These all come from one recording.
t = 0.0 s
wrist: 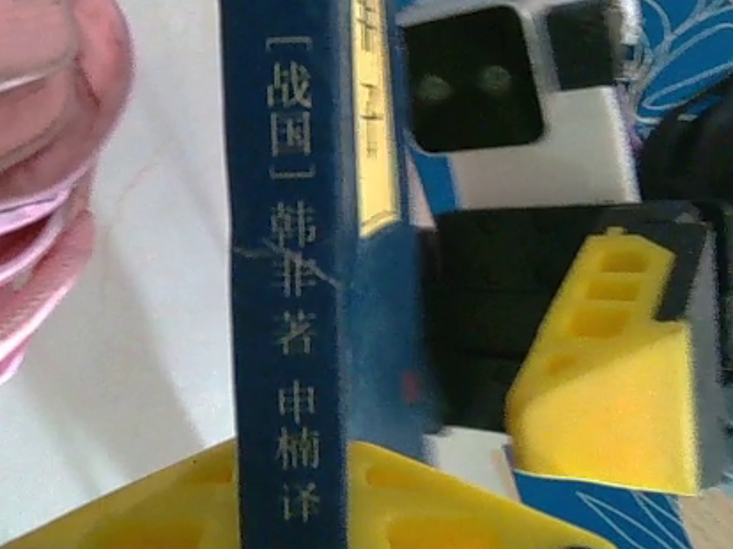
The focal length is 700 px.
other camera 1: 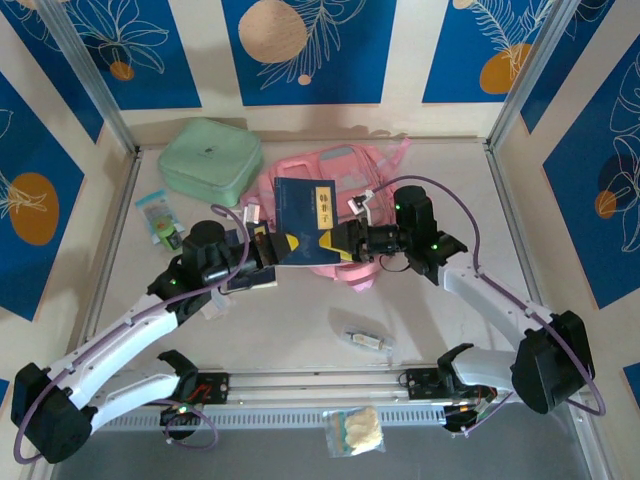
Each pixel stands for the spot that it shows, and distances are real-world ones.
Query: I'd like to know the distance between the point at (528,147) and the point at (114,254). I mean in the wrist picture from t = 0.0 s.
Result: Around 33.5 cm
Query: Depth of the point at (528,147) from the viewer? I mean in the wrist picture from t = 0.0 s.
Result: Around 20.0 cm
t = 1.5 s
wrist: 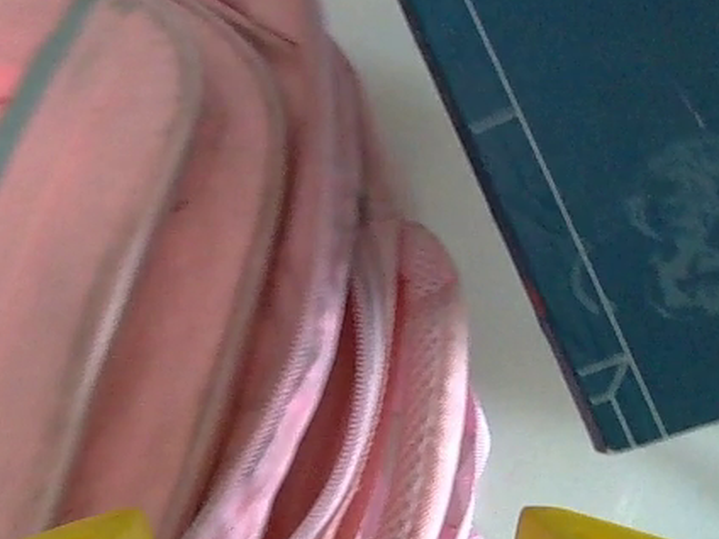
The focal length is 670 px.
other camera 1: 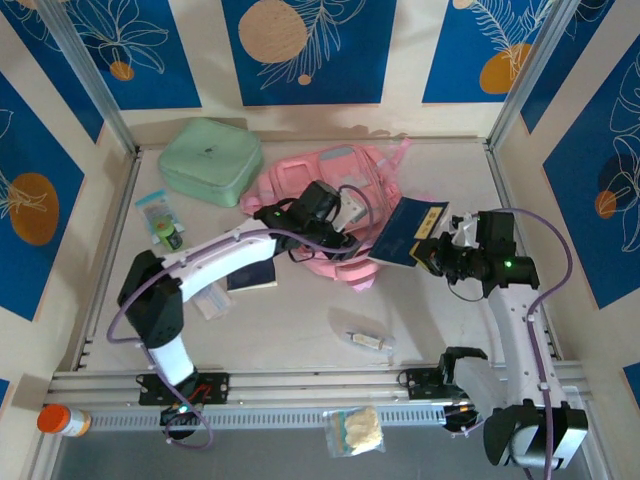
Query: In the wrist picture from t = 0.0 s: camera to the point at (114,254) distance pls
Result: Around 45.6 cm
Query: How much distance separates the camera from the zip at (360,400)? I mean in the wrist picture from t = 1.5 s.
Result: Around 18.9 cm
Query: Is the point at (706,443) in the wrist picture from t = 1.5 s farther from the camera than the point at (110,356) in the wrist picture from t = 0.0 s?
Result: No
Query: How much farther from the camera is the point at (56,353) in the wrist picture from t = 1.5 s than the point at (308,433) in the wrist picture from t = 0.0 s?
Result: 13.0 cm
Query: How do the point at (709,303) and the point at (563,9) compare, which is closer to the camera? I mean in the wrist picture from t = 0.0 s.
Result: The point at (709,303)
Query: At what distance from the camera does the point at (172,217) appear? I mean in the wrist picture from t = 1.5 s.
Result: Around 20.1 cm
